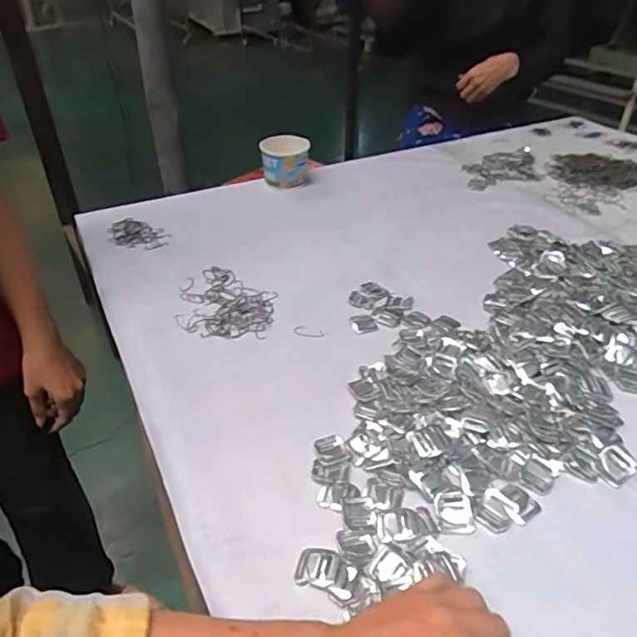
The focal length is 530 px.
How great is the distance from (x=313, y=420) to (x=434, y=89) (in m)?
1.219

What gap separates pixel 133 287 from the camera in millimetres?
750

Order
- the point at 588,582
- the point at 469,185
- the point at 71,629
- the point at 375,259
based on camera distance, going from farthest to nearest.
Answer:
the point at 469,185, the point at 375,259, the point at 588,582, the point at 71,629

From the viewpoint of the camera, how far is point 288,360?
2.065 feet

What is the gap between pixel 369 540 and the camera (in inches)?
17.84

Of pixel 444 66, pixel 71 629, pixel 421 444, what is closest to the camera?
pixel 71 629

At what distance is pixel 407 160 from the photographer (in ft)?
3.627

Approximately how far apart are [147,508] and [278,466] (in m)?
1.024

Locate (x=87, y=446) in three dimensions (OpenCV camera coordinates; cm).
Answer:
(-60.6, 33.5, 140.5)

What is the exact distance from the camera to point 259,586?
42.6 centimetres

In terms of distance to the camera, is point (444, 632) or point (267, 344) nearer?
point (444, 632)

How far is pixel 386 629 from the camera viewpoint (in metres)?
0.317

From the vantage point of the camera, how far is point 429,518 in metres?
0.472

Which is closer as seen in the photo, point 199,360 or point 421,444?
point 421,444

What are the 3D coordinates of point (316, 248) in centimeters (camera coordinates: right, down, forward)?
(-0.3, -11.0, 83.9)

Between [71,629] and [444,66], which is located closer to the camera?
[71,629]

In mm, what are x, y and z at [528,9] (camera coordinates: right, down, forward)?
(494, -727, 1259)

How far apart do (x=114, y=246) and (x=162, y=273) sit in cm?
12.6

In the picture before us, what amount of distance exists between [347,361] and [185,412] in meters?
0.190

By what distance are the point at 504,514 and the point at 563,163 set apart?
840mm

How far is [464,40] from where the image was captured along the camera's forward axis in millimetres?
1339

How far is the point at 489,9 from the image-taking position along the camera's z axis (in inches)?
50.97

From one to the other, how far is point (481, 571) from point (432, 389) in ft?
0.661
